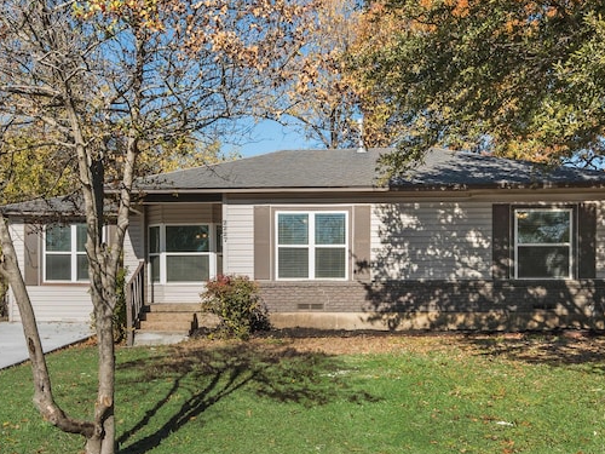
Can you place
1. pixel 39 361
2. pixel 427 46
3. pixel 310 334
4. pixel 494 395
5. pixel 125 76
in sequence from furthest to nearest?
pixel 310 334
pixel 427 46
pixel 494 395
pixel 125 76
pixel 39 361

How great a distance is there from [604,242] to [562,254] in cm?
90

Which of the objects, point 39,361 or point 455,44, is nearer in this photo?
point 39,361

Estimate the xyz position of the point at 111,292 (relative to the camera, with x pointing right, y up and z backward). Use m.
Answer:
(-1.65, -0.57, -5.32)

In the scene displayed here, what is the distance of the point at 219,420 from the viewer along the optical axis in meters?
6.57

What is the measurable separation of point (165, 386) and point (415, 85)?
225 inches

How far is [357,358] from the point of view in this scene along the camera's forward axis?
9911 mm

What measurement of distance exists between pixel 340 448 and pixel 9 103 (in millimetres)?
4689

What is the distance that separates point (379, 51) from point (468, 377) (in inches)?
200

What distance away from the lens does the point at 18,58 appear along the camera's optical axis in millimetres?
6039

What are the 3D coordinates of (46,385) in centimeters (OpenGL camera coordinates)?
(-194, -120, -470)

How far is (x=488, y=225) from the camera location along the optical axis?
12614 mm

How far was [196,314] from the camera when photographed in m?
13.3

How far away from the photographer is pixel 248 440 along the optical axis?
19.4ft

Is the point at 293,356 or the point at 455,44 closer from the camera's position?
the point at 455,44

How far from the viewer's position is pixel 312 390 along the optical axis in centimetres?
782

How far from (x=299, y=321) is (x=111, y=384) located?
7829 millimetres

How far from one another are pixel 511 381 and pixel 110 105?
20.1 ft

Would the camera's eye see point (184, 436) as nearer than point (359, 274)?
Yes

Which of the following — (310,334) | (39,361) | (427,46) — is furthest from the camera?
(310,334)

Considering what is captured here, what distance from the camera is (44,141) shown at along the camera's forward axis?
6.36 metres

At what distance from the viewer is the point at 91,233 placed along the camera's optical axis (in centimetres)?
536

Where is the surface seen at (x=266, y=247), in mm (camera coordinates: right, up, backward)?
(-758, -438, -12895)
